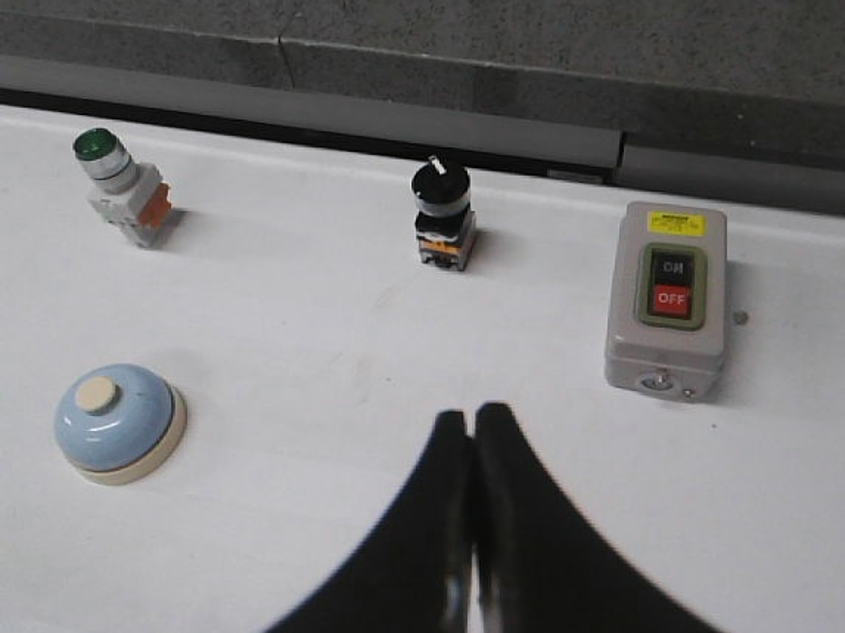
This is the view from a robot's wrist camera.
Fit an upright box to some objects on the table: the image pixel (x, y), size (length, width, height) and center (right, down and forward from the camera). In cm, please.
1. blue round button: [111, 416], [5.6, 4.6, 4.3], [-15.7, 5.6, 40.1] cm
2. gray switch box: [667, 326], [9.8, 5.8, 5.4], [13.5, -0.8, 40.3] cm
3. black rotary switch: [444, 223], [3.4, 3.1, 6.7], [1.5, -5.7, 44.3] cm

